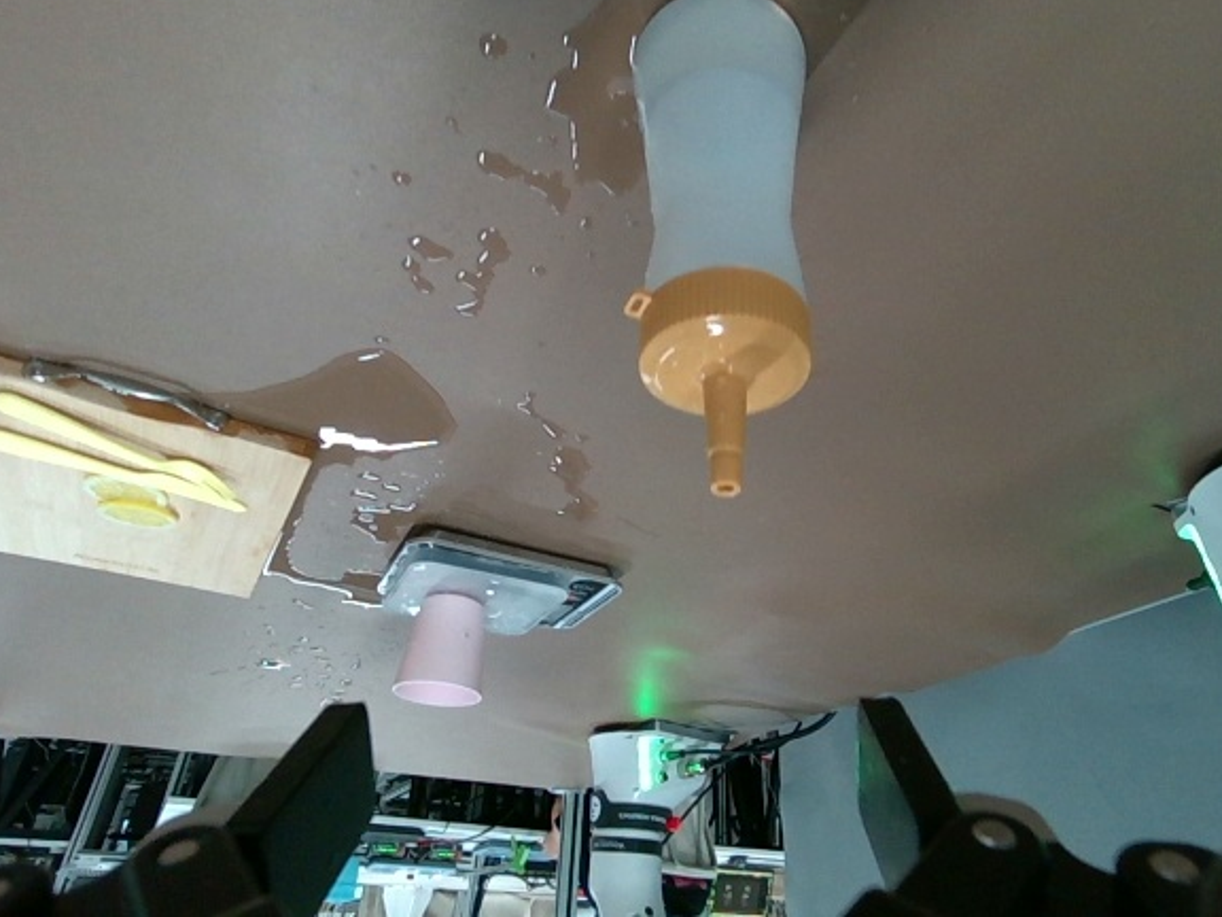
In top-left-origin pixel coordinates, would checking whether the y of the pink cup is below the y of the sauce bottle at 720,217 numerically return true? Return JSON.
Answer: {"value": "no"}
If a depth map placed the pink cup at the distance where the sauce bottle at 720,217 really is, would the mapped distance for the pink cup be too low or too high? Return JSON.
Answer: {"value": "too low"}
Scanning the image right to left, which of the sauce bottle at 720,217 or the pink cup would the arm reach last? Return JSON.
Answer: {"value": "the pink cup"}
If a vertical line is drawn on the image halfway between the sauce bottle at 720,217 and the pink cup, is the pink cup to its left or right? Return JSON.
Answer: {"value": "left"}
